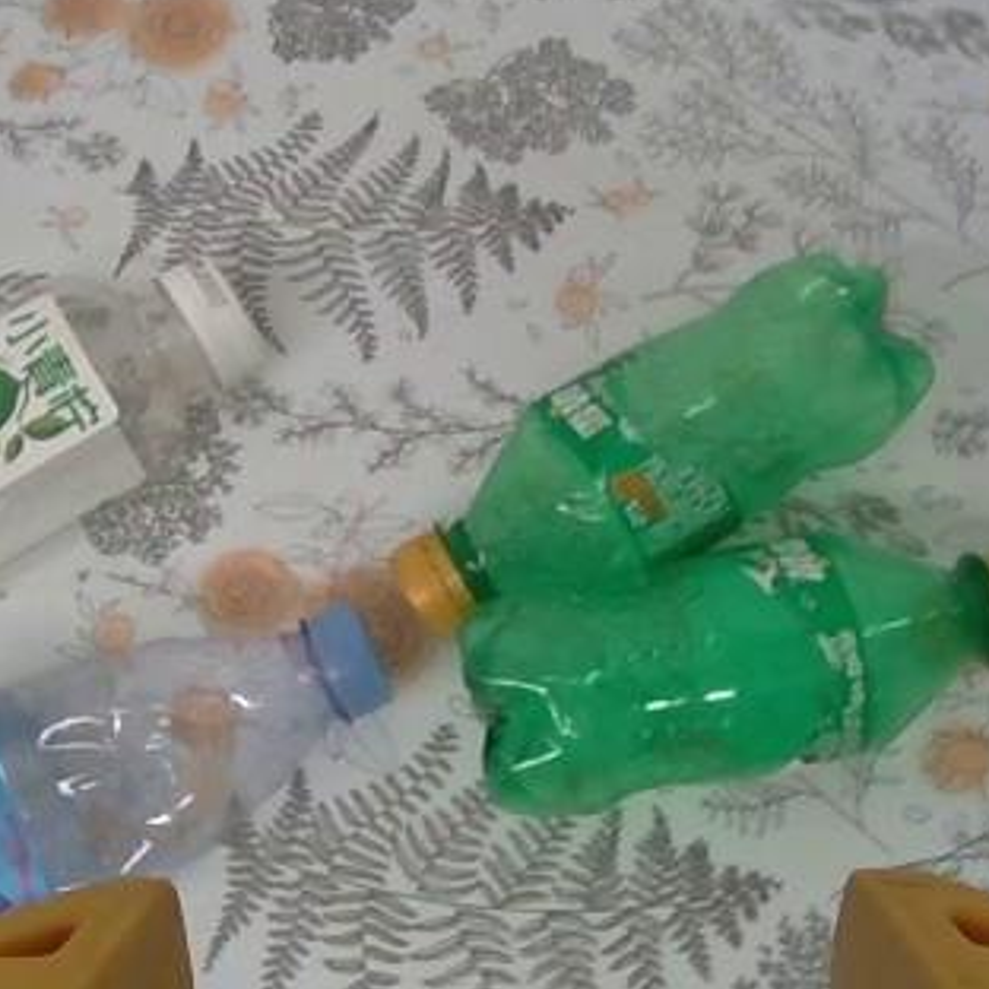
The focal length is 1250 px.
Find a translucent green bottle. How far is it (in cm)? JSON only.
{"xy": [765, 657], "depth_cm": 31.1}
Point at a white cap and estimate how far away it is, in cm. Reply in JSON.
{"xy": [194, 286], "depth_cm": 38.0}
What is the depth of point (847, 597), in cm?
31.5
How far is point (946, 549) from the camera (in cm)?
38.2
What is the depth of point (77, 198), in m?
0.45
